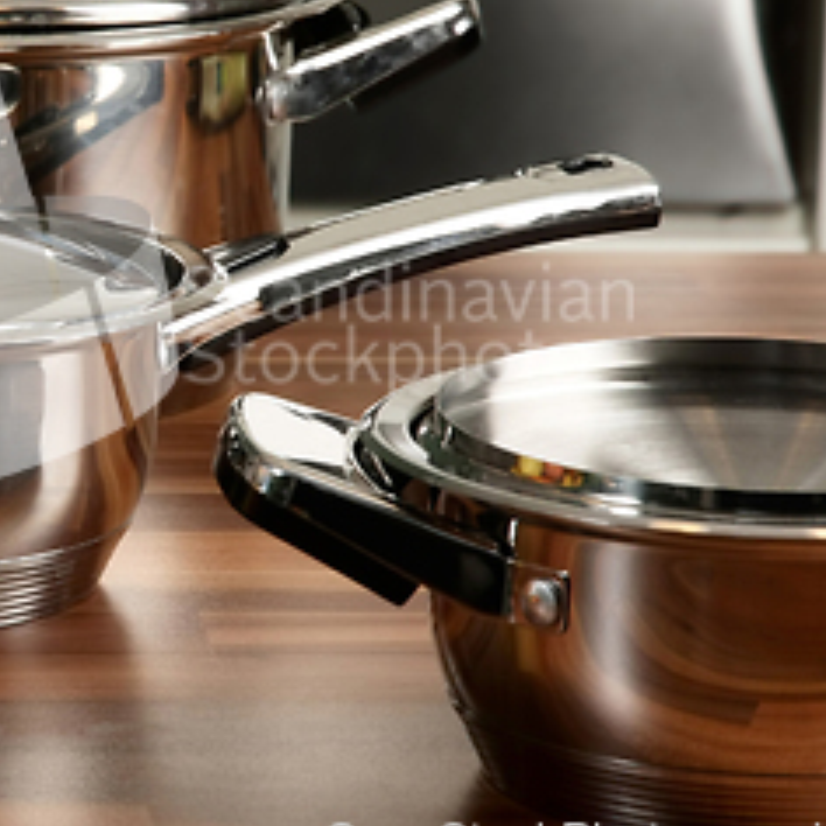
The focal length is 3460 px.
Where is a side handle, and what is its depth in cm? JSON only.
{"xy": [365, 516], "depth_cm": 77.1}
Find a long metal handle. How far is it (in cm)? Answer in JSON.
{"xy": [407, 246], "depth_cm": 95.8}
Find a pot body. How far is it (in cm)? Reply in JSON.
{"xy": [57, 124], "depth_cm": 103.4}
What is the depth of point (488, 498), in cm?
75.4
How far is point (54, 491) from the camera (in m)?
0.875
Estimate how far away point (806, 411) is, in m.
0.831
